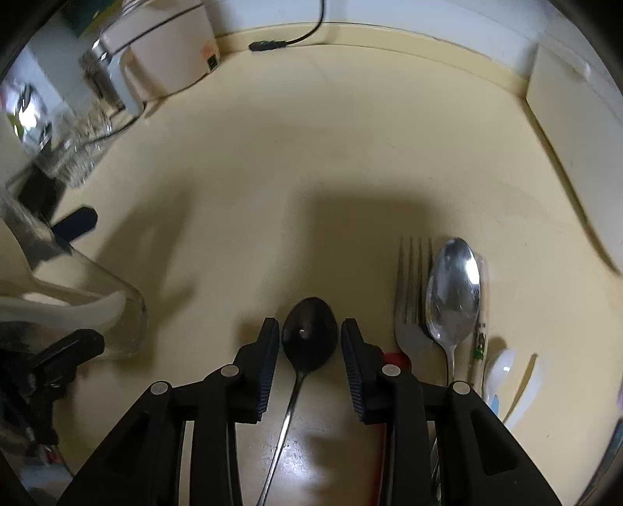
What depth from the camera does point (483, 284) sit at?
0.379 ft

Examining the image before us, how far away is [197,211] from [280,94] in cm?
15.8

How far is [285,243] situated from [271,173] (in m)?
0.059

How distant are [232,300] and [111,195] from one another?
0.207 m

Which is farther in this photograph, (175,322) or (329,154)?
(329,154)

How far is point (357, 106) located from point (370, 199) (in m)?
0.113

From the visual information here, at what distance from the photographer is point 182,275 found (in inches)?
5.57

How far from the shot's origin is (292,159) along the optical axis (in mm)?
166

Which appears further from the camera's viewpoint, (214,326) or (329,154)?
(329,154)

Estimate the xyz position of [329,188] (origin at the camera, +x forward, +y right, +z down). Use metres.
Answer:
(0.152, 0.014, -0.050)

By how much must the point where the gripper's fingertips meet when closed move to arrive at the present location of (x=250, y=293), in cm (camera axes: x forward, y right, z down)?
(0.3, -3.4, -2.1)

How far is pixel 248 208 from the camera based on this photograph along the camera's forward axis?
154 mm

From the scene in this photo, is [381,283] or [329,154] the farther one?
[329,154]

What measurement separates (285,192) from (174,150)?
0.474 ft

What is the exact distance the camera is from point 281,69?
0.234 metres

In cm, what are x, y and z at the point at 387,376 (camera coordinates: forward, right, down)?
(7.2, 2.7, 3.8)

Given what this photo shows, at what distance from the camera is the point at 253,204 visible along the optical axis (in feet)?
0.507

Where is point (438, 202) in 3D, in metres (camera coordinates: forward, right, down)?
(0.140, 0.087, -0.042)

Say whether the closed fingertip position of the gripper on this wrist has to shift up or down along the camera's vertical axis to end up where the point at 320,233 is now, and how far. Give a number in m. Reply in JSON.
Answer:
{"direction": "up", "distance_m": 0.055}

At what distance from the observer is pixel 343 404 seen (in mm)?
105

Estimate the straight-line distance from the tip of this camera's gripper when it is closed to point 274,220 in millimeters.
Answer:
71

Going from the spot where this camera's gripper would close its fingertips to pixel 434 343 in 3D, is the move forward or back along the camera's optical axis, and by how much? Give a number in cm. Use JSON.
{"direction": "back", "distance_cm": 2.0}

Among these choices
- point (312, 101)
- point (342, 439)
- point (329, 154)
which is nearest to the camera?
point (342, 439)

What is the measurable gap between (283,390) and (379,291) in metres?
0.073

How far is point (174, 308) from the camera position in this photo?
0.134m

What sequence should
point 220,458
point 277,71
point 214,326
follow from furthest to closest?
1. point 277,71
2. point 214,326
3. point 220,458

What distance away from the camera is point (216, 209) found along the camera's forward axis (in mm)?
157
